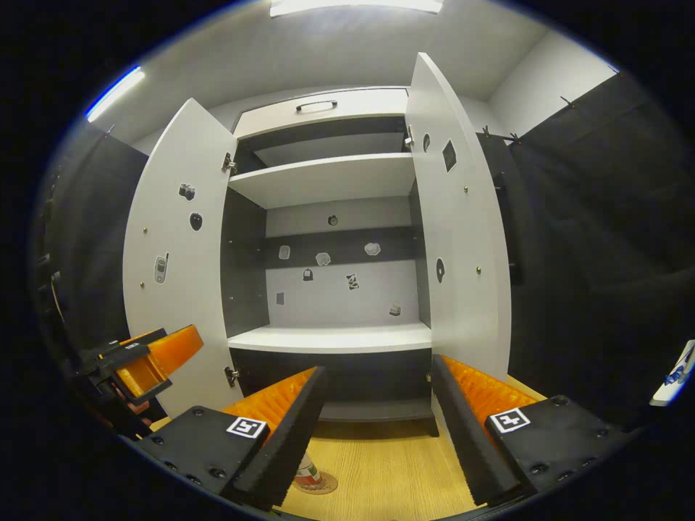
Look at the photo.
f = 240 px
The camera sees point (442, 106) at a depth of 24cm.
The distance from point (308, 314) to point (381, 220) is 44cm.
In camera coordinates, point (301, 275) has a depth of 79cm.
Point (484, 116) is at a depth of 146cm.
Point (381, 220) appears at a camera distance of 77cm.
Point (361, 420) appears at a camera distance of 46cm.
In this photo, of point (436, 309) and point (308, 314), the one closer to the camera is point (436, 309).
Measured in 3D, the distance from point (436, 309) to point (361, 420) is 39cm.
